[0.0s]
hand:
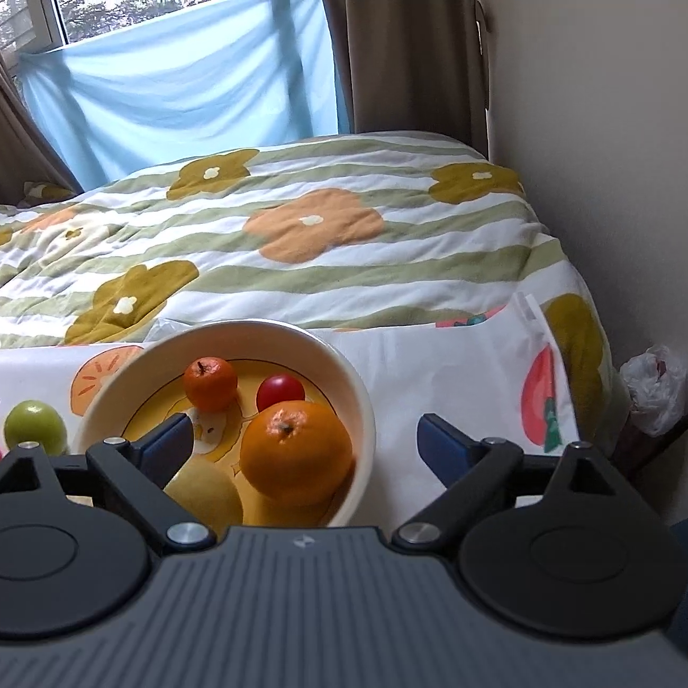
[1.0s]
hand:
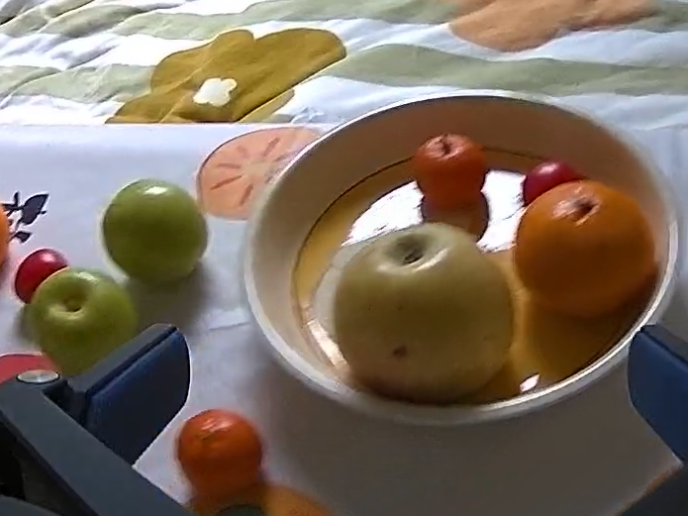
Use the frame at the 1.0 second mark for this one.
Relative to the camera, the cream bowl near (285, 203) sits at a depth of 0.368 m.
